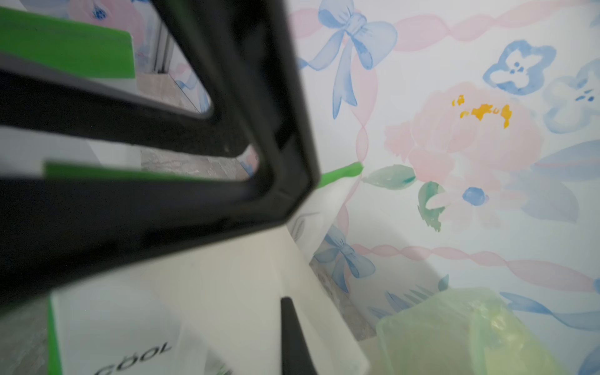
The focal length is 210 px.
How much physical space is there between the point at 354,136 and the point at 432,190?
0.165 metres

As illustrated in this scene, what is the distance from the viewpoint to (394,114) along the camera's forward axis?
363 millimetres

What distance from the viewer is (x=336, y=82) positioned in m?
0.394

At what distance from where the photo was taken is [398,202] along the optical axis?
0.406m

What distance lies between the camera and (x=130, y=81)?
173 millimetres

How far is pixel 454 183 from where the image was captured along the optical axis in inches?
13.82

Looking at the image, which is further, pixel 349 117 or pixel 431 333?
pixel 349 117

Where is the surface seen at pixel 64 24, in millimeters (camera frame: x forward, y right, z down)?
(132, -140, -96)

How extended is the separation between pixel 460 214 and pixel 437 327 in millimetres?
271

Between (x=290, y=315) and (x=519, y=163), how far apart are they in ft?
1.355

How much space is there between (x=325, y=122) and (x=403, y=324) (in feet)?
1.116

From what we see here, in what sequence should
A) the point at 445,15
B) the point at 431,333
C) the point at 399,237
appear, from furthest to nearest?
the point at 399,237, the point at 445,15, the point at 431,333

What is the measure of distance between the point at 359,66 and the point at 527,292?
1.474ft

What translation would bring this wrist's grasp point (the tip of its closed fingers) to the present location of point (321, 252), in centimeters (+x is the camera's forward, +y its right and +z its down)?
(44.4, 8.9, 10.5)

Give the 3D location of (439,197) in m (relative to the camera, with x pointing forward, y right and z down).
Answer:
(0.369, 0.269, 0.017)

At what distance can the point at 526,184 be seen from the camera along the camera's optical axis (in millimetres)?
307

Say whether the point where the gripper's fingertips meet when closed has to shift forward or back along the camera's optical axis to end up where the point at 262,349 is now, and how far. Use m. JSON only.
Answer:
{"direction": "back", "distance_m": 0.030}

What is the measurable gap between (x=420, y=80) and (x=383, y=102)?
0.059 metres

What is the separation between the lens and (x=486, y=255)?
359mm

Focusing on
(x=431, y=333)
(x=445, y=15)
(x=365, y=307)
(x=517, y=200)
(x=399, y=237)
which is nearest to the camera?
(x=431, y=333)

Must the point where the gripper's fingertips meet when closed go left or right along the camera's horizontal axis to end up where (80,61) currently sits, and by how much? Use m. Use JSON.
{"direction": "left", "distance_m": 0.142}

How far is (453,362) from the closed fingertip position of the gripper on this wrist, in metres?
0.137

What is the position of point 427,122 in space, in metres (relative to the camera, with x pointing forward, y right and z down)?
(0.344, 0.231, -0.099)

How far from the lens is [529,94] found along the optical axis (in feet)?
0.914

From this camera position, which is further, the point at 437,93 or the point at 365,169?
the point at 365,169

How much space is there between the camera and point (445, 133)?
33.6 centimetres
